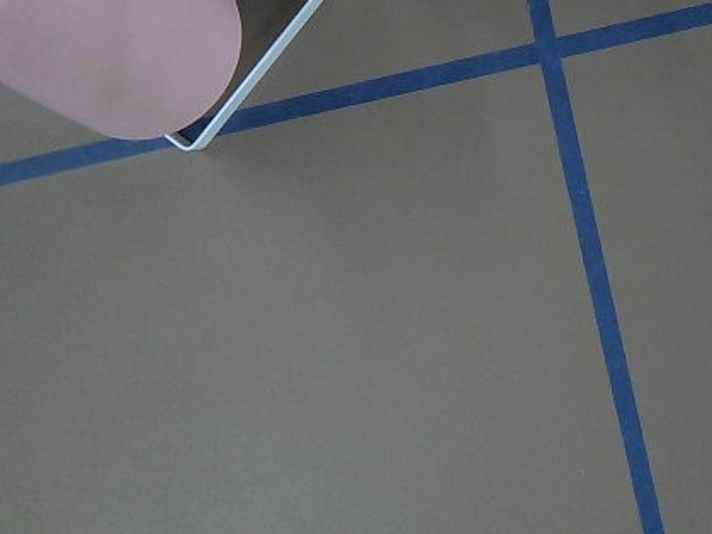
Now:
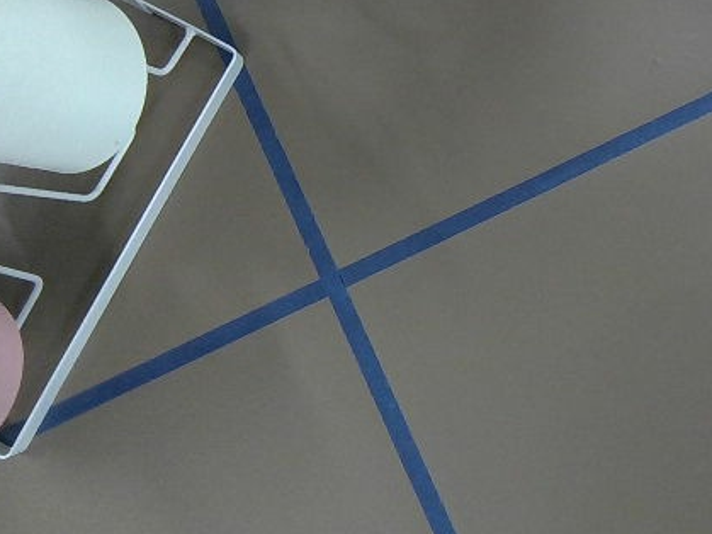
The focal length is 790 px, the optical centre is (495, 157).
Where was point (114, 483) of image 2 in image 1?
[289, 201]
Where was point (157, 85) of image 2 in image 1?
out of view
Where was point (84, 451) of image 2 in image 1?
[263, 162]
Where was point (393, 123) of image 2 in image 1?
out of view
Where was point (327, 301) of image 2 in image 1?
[537, 69]
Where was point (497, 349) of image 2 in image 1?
[706, 160]
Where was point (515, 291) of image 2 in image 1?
out of view
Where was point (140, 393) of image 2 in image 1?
[328, 117]
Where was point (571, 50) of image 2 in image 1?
out of view
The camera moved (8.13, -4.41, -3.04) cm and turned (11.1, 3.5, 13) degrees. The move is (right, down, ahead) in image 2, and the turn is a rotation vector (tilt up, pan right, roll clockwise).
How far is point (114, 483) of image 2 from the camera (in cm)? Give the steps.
Same point in image 1: (289, 201)
Lens distortion: small
Corrected for the turn = (289, 201) rotated by (-11.1, -3.5, -13) degrees = (262, 413)
Disparity in x = 262 − 114 = 148 px
Pixels from centre = 262 − 495 = -233 px
Depth = (focal length × move right − pixels from centre × move ahead) / disparity = (790 × 8.13 − (-233) × (-3.04)) / 148 = (6422.7 − 708.32) / 148 = 5714.38 / 148 = 38.6 cm
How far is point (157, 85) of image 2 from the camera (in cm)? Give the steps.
Same point in image 1: out of view, so can't triangulate
Estimated depth ≈ 41.4 cm
